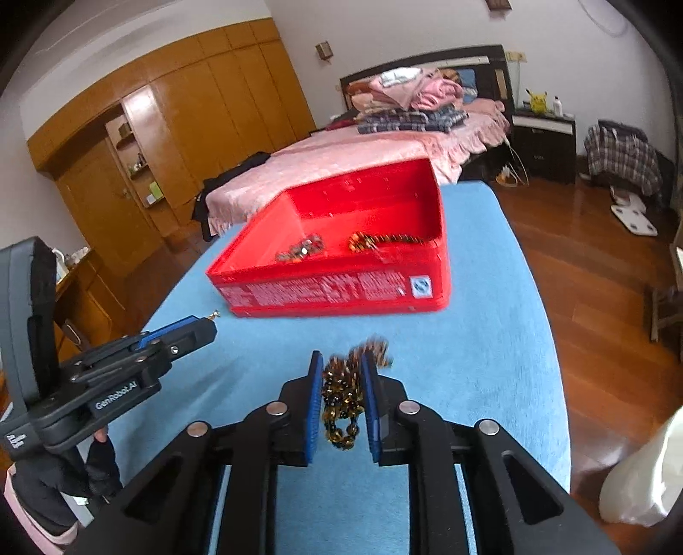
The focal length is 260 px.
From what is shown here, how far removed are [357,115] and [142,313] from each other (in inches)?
103.25

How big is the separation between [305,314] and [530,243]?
112.8 cm

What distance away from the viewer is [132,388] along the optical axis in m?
0.087

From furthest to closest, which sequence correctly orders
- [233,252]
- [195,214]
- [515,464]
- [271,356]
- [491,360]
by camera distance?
1. [195,214]
2. [233,252]
3. [271,356]
4. [491,360]
5. [515,464]

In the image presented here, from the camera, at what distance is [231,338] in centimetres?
27.2

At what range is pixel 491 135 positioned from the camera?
1276 millimetres

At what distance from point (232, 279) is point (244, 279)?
15 mm

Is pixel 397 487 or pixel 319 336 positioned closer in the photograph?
pixel 397 487

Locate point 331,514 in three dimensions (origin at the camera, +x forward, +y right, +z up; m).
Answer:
(0.117, -0.006, -0.136)

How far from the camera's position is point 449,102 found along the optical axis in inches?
39.48

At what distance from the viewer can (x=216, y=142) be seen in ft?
8.390

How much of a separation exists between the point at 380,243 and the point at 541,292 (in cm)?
79.9

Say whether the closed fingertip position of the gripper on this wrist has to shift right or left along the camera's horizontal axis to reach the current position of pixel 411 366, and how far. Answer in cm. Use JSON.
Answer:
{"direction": "right", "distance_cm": 5.0}

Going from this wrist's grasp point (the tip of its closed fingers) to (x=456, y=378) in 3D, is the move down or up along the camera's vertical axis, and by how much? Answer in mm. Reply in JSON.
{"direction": "down", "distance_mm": 24}

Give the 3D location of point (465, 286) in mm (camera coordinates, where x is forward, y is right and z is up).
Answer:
(221, 113, 4)

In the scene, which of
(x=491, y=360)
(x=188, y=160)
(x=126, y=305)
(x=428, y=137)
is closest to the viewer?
(x=491, y=360)

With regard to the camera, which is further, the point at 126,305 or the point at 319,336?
the point at 126,305

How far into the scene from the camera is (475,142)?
1.197 meters

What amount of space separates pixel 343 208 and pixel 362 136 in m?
1.145

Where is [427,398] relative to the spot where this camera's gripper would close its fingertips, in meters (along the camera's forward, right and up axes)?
(0.031, 0.056, -0.036)

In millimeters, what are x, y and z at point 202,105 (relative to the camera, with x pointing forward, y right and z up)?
(2230, -1670, 2235)

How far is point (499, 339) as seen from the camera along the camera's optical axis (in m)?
0.170

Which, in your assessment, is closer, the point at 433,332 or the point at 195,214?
the point at 433,332

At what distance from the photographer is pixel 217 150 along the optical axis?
2.613 m

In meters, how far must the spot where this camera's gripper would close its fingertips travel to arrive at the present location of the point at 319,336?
0.108

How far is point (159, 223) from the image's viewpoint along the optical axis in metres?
2.644

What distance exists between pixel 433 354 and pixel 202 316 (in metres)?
0.299
